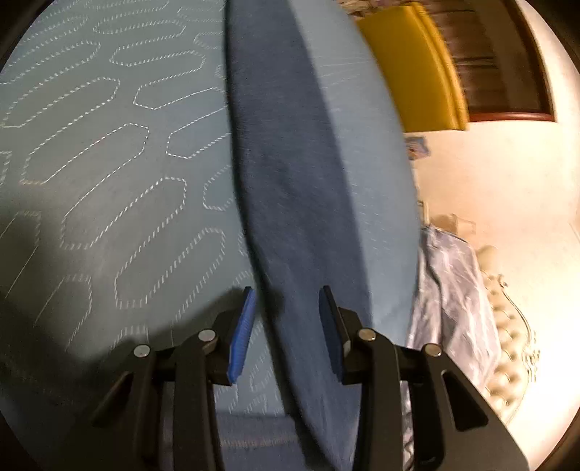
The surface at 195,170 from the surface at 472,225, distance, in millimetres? 2461
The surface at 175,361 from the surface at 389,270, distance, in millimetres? 455
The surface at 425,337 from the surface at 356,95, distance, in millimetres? 831
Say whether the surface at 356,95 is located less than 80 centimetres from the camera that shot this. Yes
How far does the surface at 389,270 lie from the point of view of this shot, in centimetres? 44.1
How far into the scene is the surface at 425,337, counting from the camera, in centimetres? 68.3
